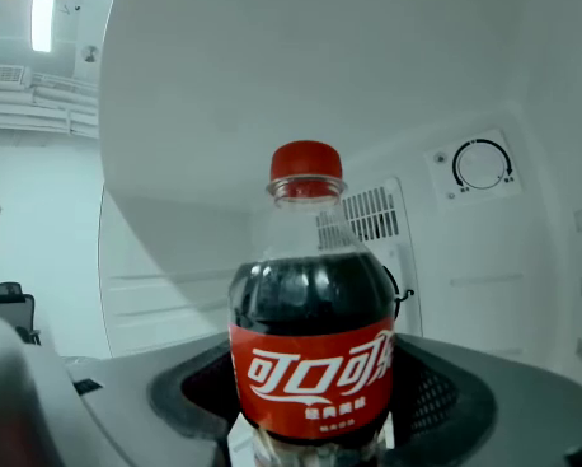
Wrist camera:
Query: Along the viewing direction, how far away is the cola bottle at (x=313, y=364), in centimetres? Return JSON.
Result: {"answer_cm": 4.4}
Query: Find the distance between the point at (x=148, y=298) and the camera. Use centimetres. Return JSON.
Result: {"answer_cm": 19.4}
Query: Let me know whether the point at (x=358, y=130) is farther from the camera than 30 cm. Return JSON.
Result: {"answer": false}
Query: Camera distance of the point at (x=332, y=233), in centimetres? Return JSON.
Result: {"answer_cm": 6.1}
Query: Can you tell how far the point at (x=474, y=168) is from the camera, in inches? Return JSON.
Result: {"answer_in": 4.0}
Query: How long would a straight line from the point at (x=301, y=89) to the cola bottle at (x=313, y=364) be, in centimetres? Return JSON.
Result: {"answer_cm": 13.1}
